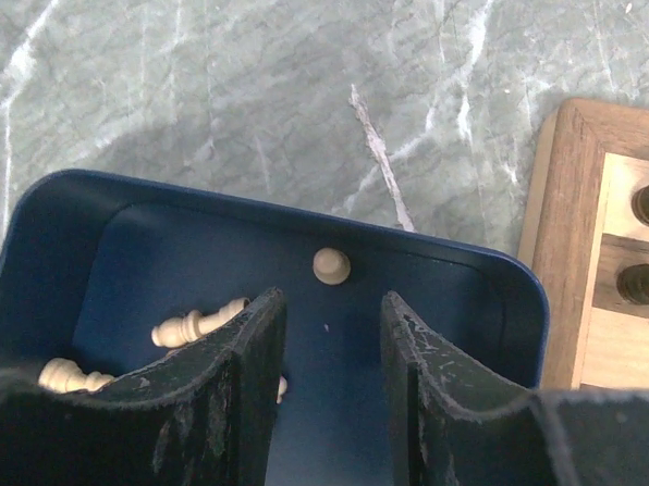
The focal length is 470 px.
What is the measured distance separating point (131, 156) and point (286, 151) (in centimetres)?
7.4

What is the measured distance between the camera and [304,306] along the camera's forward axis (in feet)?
0.678

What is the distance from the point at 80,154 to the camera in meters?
0.229

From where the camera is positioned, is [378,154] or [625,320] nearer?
[625,320]

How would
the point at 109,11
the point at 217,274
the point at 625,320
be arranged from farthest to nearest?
1. the point at 109,11
2. the point at 217,274
3. the point at 625,320

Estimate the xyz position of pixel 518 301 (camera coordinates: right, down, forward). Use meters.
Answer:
(0.073, 0.022, 0.172)

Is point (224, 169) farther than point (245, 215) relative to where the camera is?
Yes

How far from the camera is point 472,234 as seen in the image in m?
0.207

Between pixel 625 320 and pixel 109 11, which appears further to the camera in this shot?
pixel 109 11

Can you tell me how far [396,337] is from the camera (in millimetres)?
104

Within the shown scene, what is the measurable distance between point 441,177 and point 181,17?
0.149 metres

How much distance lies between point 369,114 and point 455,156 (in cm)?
4.4

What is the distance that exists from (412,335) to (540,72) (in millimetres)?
171

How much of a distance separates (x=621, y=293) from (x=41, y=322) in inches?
8.83

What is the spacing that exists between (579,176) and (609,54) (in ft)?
0.252

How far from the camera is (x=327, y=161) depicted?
21.8 centimetres

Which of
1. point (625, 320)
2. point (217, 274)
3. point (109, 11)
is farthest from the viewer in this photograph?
point (109, 11)

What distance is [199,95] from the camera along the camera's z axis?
0.748 ft

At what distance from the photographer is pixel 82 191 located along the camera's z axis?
0.599 ft

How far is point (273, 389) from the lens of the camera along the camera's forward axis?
0.131 metres

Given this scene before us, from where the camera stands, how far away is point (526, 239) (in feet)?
0.638

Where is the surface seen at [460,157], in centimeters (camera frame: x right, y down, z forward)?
(6.2, -3.9, 21.3)

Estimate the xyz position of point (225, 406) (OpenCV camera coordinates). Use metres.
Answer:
(-0.017, 0.028, 0.082)
